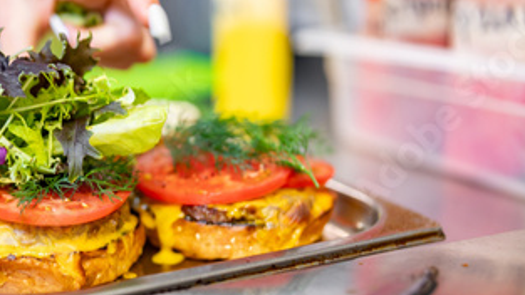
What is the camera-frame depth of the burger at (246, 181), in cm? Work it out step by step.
Edges: (135, 198), (333, 198)
Physical size across the view ≈ 10.4 cm
Apparent size = 333 − 135 = 198 px
Focal length ≈ 930 px
Distance from the camera = focal length × physical size / apparent size = 930 × 10.4 / 198 = 48.8 cm
